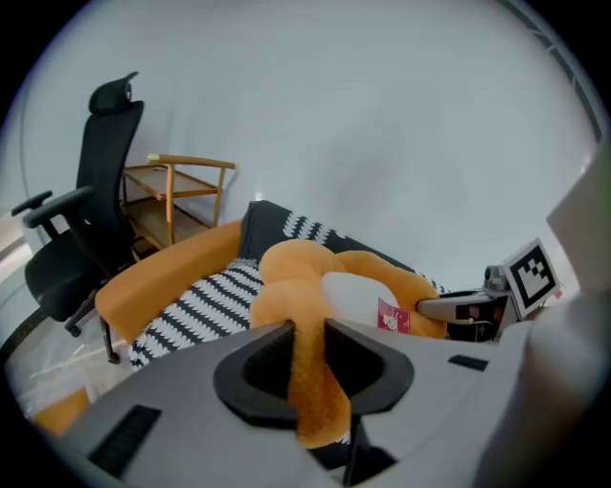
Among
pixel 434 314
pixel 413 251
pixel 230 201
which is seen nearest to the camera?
pixel 434 314

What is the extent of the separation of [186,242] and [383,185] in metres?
0.733

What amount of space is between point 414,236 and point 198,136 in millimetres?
1190

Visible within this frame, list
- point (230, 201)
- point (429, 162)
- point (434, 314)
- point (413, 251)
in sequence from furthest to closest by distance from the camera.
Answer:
point (230, 201)
point (413, 251)
point (429, 162)
point (434, 314)

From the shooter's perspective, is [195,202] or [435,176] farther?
[195,202]

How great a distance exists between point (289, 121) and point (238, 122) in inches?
10.18

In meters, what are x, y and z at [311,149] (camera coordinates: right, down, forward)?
(0.023, -0.366, 0.503)

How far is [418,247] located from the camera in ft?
1.700

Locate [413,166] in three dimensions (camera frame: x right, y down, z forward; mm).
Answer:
(388, -285, 414)

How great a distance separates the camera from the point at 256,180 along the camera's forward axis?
24.50 inches

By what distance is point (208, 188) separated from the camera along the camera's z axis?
0.571 m

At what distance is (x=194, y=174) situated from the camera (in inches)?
27.16

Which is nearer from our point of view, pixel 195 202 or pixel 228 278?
pixel 228 278

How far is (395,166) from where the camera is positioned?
439 millimetres

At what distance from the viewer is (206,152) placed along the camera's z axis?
24.53 inches

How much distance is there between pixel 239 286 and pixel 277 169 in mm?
503

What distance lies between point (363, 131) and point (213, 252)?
0.703 m

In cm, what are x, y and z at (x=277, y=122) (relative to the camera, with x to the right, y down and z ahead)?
(-11.6, -49.7, 48.8)

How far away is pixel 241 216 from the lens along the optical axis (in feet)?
2.404

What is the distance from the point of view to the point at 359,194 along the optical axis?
52.0 centimetres

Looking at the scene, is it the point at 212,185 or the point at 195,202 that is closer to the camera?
the point at 212,185

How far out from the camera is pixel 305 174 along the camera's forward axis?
551 mm

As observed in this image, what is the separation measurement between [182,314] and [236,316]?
0.174 meters
